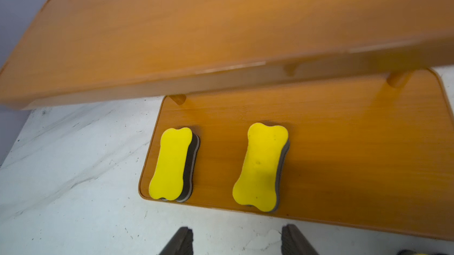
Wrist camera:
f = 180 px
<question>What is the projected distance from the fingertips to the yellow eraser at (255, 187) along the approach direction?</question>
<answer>About 5.5 cm, forward only.</answer>
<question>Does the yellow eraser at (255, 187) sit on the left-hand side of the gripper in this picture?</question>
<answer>No</answer>
